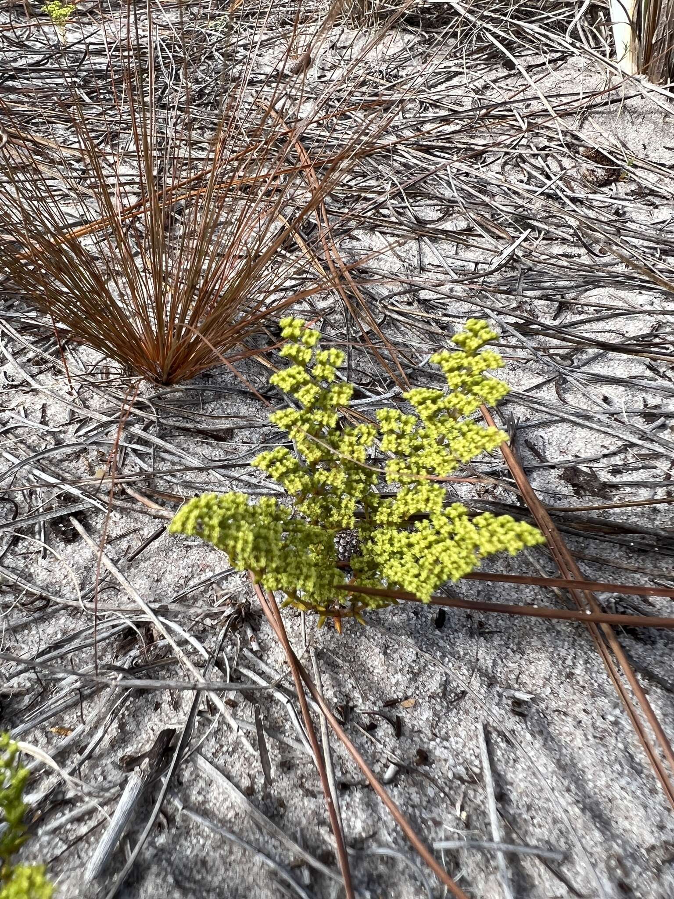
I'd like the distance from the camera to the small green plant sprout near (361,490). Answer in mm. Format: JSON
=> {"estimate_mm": 319}
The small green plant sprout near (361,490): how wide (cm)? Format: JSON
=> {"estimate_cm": 13.0}
